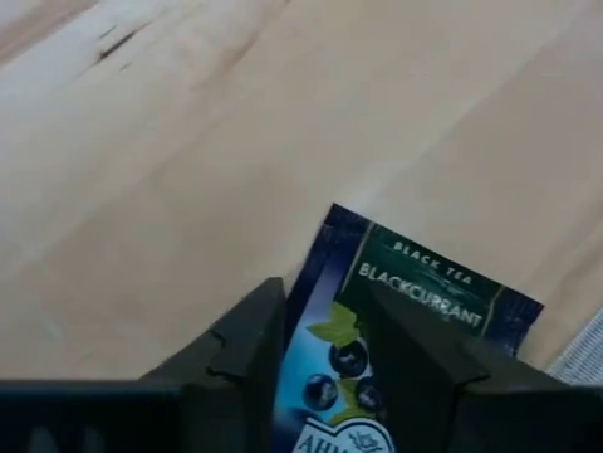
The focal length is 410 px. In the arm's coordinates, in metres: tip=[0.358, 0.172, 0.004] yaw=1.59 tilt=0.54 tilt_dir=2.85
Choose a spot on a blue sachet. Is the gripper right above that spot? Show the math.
Blue sachet: at (320, 359)
Going straight down, the gripper lands at: (329, 300)
Gap right in the picture ≈ -0.003 m
Gap up in the picture ≈ -0.015 m
Picture right, in the arm's axes = (cos(yaw), sin(yaw)) = (cos(1.59), sin(1.59)) = (-0.019, 1.000)
Picture up, in the arm's axes = (-sin(yaw), cos(yaw)) = (-1.000, -0.019)
Move = gap right × picture right + gap up × picture up = -0.003 × (-0.019, 1.000) + (-0.015) × (-1.000, -0.019) = (0.015, -0.003) m
New position = tip + move = (0.358, 0.172) + (0.015, -0.003) = (0.373, 0.169) m
Distance to move = √(0.015² + (-0.003)²) = 0.015 m
Lined up (within 0.02 m)? 0.015 < 0.02, so yes
